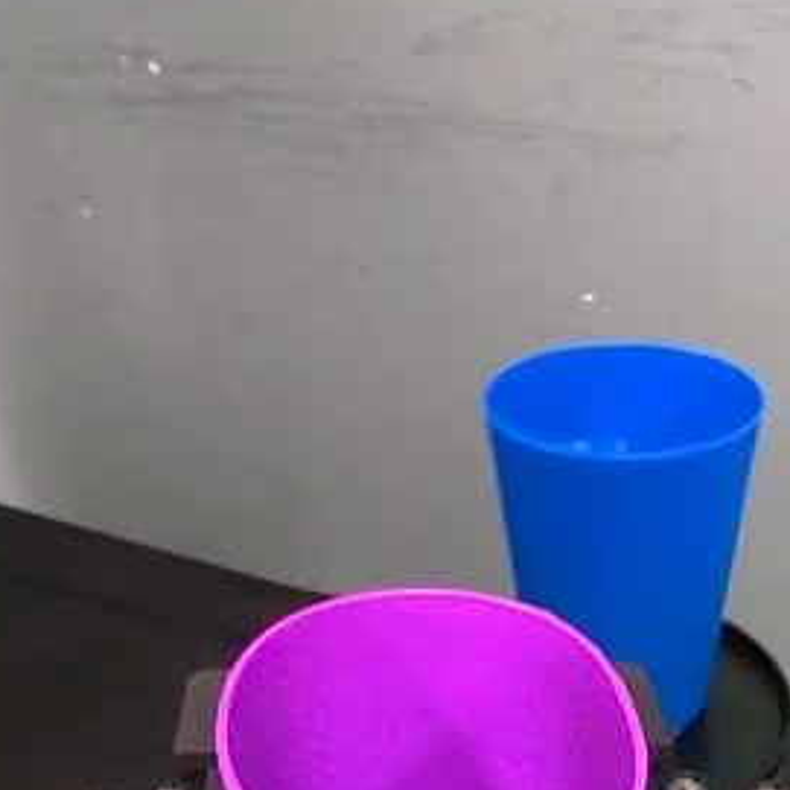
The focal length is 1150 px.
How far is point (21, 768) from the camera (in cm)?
42.0
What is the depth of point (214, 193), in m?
0.829
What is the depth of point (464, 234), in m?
0.741
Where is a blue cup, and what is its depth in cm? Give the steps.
Position in the image: (657, 540)
Edges: (503, 504), (732, 549)
Size in the image = sqrt((732 - 503)^2 + (549 - 504)^2) = 233 px
Physical size: about 5.1 cm
Distance from the camera = focal length * physical size / size in the image = 1150 * 5.1 / 233 = 25.2 cm
